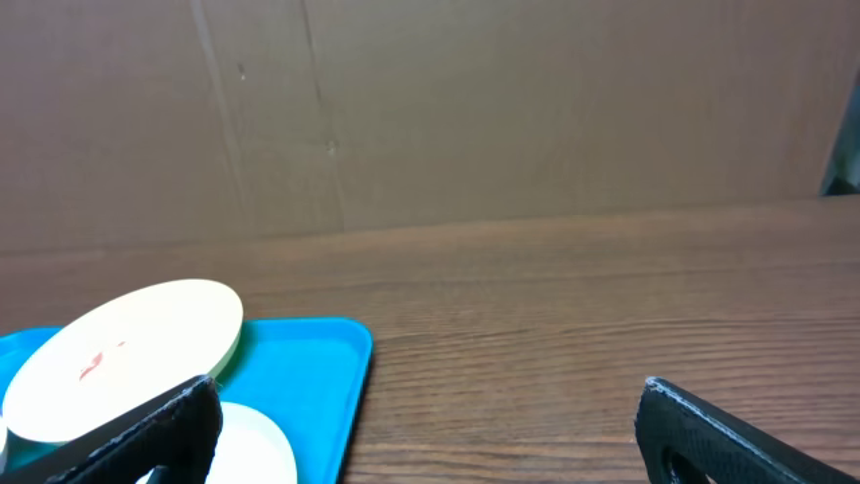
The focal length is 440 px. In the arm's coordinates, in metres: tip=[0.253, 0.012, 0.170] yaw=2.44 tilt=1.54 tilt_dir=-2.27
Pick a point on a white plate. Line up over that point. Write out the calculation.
White plate: at (156, 338)
Spot straight below the gripper: below the picture
Offset right in the picture ≈ -0.282 m
Offset up in the picture ≈ 0.262 m
Picture right, in the arm's axes = (cos(yaw), sin(yaw)) = (cos(2.44), sin(2.44)) = (-0.764, 0.645)
Picture up, in the arm's axes = (-sin(yaw), cos(yaw)) = (-0.645, -0.764)
Move = offset right × picture right + offset up × picture up = -0.282 × (-0.764, 0.645) + 0.262 × (-0.645, -0.764) = (0.046, -0.382) m
Goal = tip + move = (0.253, 0.012) + (0.046, -0.382) = (0.299, -0.370) m
Length of the move = √(0.046² + (-0.382)²) = 0.385 m
Lined up before the move (within 0.02 m)? 0.385 ≥ 0.02, so no
